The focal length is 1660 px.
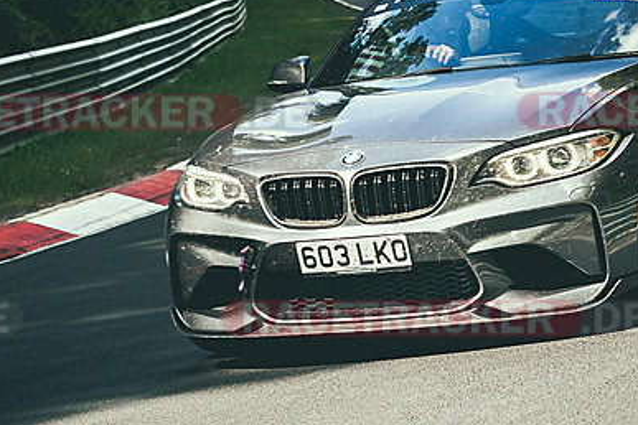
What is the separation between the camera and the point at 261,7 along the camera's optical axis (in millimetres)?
55579

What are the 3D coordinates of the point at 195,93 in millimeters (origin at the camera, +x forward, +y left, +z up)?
(23250, 1720, 1668)

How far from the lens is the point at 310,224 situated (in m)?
6.46

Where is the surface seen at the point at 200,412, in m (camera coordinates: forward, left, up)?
(6.19, 0.44, -0.74)

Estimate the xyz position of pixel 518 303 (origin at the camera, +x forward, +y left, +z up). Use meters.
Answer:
(6.33, -0.76, -0.35)

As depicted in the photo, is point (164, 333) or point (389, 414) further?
point (164, 333)

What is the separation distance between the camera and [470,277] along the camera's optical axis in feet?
20.7

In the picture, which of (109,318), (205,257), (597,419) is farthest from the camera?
(109,318)

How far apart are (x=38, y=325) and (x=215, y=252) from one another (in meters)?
2.10

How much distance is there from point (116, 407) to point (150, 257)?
3924 mm

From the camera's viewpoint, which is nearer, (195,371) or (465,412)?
(465,412)

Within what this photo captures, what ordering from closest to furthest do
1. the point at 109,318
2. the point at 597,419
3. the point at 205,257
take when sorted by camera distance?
1. the point at 597,419
2. the point at 205,257
3. the point at 109,318

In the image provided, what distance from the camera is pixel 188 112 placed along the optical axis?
21239mm

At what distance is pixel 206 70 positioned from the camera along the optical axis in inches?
1079

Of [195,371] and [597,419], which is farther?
[195,371]

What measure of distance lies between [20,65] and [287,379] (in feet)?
37.7

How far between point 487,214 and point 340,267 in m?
0.60

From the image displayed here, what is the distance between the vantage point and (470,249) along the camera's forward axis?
246 inches

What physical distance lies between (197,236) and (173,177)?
26.6 ft

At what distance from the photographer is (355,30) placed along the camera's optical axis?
832 cm

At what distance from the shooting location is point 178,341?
25.0 feet

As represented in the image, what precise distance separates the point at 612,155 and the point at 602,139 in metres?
0.09

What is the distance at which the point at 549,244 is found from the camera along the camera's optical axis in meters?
6.28
